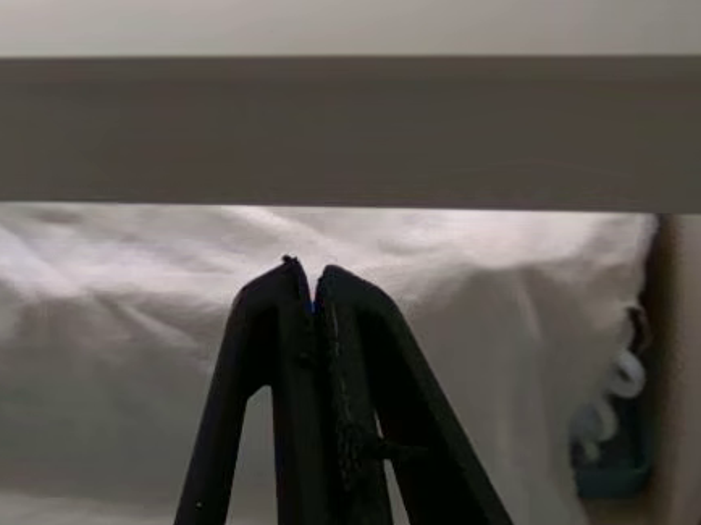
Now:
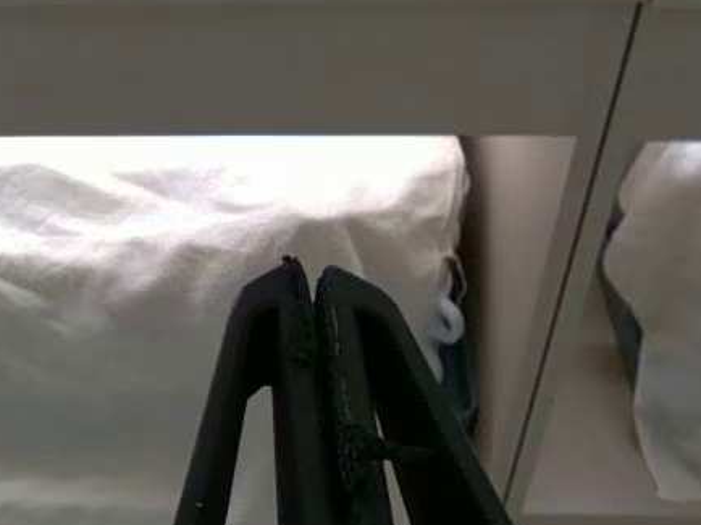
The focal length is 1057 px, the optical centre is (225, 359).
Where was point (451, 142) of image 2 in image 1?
hidden
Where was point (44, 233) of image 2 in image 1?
[195, 269]
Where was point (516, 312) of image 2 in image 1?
out of view
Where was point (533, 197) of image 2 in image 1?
out of view
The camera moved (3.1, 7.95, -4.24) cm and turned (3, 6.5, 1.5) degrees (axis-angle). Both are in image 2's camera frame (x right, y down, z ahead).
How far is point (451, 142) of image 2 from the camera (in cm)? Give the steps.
Same point in image 1: hidden, so can't triangulate
Depth ~ 88.0 cm
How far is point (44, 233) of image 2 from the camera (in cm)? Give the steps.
Same point in image 1: (195, 269)
Lens distortion: small
Corrected for the turn = (195, 269) rotated by (-3, -6.5, -1.5) degrees = (73, 326)
Parallax in y = 326 - 233 = 93 px
Pixels from centre = 326 - 359 = -33 px
Depth = (focal length * move down - pixels from centre * move ahead) / parallax = (1057 * 7.95 - (-33) * (-4.24)) / 93 = (8403.15 - 139.92) / 93 = 8263.23 / 93 = 88.9 cm
